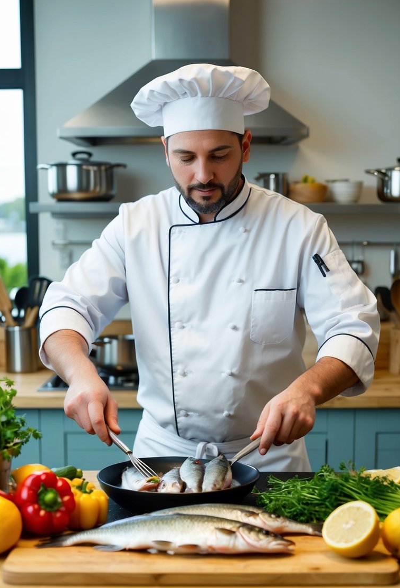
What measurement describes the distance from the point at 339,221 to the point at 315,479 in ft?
7.28

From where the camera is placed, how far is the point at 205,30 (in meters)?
2.99

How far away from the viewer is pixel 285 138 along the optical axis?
3143 millimetres

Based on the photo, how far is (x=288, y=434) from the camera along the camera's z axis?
1370mm

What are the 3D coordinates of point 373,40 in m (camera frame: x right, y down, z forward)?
(0.82, -1.19, 3.29)

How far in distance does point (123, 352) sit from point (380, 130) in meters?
1.63

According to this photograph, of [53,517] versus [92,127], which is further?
[92,127]

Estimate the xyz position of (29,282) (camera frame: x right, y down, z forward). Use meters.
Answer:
(-0.78, -0.05, 3.17)

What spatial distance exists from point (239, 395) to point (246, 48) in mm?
2026

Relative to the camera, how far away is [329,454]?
107 inches

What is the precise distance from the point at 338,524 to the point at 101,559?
39cm

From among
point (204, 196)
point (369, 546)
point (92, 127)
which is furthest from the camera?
point (92, 127)

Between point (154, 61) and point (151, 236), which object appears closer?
point (151, 236)

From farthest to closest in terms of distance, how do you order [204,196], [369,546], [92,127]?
[92,127] > [204,196] > [369,546]

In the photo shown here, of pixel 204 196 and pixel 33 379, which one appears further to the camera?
pixel 33 379

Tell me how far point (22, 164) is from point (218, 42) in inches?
43.9

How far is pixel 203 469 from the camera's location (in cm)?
136

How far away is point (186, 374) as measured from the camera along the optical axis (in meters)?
1.82

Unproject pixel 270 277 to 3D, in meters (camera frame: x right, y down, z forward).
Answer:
(0.19, -0.04, 1.84)

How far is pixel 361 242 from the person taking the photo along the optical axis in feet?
11.1

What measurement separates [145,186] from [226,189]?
1.66m

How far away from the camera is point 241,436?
182 centimetres

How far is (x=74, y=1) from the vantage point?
3.24 meters
